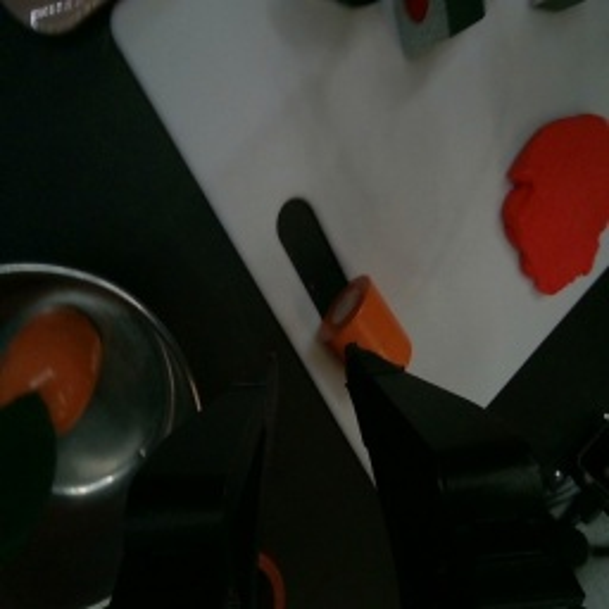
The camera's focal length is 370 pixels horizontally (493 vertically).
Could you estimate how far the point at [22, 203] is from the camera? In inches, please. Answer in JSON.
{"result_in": 7.4}
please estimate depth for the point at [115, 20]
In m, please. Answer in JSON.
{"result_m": 0.177}
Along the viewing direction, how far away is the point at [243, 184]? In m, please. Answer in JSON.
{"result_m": 0.208}
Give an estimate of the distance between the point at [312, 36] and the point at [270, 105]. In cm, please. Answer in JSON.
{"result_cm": 3.6}
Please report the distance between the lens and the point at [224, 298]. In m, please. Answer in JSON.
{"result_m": 0.222}
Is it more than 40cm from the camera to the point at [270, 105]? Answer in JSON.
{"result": false}
